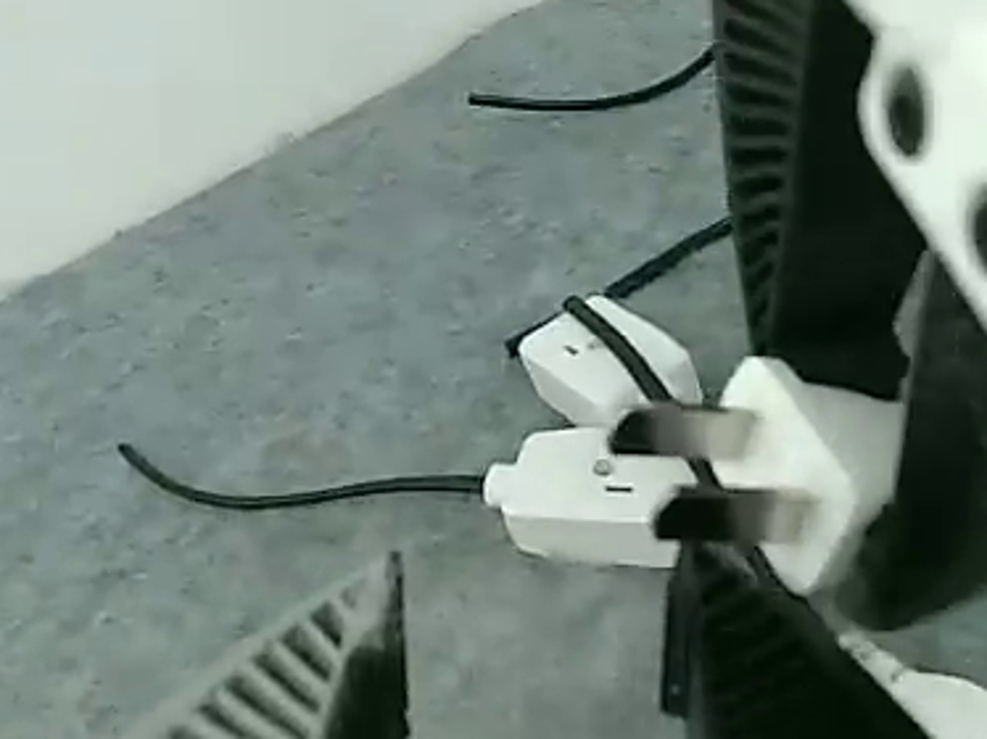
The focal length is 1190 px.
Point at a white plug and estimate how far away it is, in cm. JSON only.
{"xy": [576, 502], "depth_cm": 28.3}
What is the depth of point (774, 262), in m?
0.12
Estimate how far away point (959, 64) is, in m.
0.07
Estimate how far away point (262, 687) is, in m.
0.10
